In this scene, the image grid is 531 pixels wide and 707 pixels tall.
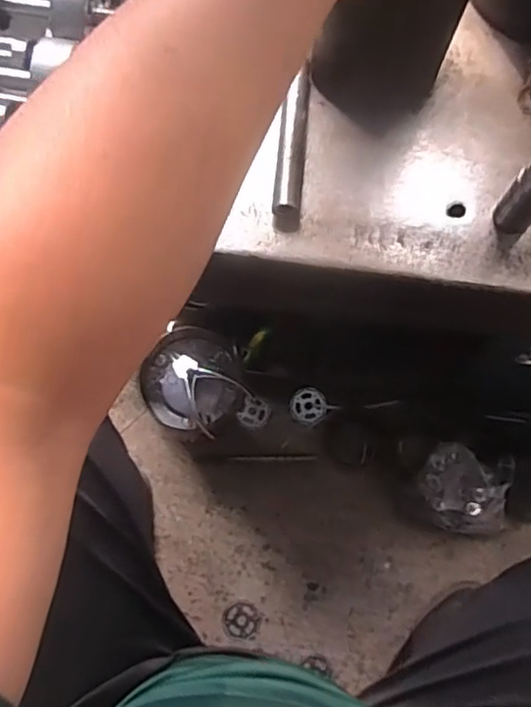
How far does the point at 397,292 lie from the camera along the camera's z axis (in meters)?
0.862

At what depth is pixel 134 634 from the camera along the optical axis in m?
0.455

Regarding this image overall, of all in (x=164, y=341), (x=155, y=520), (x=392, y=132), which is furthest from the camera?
(x=155, y=520)

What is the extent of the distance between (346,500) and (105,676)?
1.573 feet

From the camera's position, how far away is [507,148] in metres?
0.510

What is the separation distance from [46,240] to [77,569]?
1.013 ft

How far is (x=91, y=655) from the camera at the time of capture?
42.7cm

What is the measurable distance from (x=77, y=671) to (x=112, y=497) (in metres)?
0.116

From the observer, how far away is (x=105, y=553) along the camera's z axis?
0.443 metres

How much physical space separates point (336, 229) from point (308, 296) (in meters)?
0.395

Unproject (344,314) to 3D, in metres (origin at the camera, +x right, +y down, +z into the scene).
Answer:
(0.113, -0.057, 0.880)

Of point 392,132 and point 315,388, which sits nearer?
point 392,132

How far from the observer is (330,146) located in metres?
0.507

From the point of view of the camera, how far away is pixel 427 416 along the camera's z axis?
0.848 m

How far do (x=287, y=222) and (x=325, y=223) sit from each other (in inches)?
1.22

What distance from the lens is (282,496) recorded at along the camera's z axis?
2.836 feet

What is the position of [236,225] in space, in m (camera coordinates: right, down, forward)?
(-0.024, -0.103, 0.484)

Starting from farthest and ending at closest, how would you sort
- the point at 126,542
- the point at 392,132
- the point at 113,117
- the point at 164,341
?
the point at 164,341, the point at 392,132, the point at 126,542, the point at 113,117

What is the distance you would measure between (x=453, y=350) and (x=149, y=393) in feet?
1.356

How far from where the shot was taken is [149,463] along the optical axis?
86.0 cm

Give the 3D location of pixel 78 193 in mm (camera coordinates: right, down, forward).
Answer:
(-60, -51, 192)

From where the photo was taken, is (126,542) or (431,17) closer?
(431,17)

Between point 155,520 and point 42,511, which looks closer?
point 42,511
